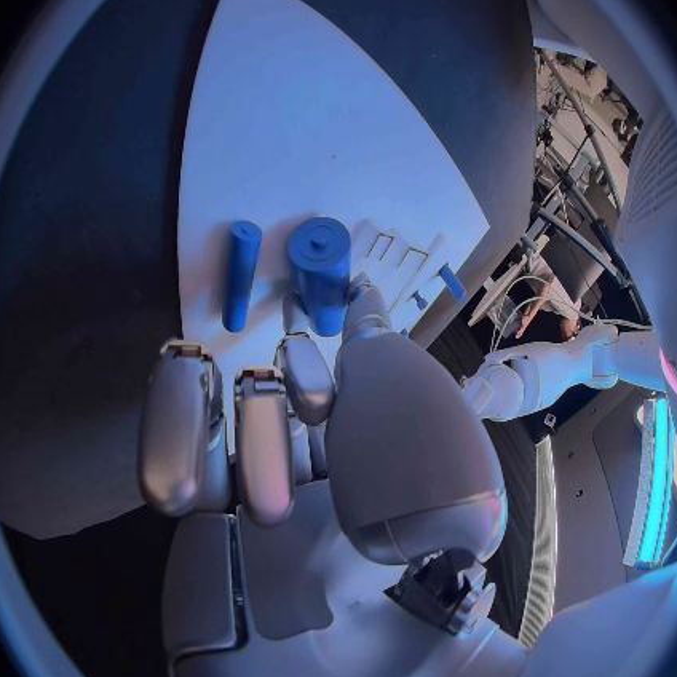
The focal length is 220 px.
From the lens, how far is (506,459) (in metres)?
1.484

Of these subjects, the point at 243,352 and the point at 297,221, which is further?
the point at 243,352

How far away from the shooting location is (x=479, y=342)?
208.8 cm

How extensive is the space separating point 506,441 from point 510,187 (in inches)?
86.98

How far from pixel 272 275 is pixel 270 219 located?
0.104 feet

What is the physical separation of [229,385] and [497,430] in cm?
224.0

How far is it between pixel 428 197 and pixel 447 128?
0.159 feet

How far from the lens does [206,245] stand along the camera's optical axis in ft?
0.283

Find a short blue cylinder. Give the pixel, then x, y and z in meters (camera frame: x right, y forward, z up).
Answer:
(318, 272), at (-0.009, 0.100, 0.025)

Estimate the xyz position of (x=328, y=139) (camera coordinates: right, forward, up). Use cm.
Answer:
(-0.5, 8.5, 7.5)

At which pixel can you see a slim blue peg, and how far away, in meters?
[240,272], 0.092 meters

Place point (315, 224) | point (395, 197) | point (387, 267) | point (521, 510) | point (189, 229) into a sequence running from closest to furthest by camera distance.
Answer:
point (189, 229)
point (315, 224)
point (395, 197)
point (387, 267)
point (521, 510)

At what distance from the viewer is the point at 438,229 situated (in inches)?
7.82

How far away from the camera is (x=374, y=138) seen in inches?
3.80

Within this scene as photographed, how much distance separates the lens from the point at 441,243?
22.2 centimetres

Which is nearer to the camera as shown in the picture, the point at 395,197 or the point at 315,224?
the point at 315,224

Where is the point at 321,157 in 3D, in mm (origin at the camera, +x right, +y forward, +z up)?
(-8, 90, 70)

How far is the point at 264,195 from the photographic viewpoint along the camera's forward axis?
3.47 inches

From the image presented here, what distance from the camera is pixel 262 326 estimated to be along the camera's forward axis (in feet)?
0.498
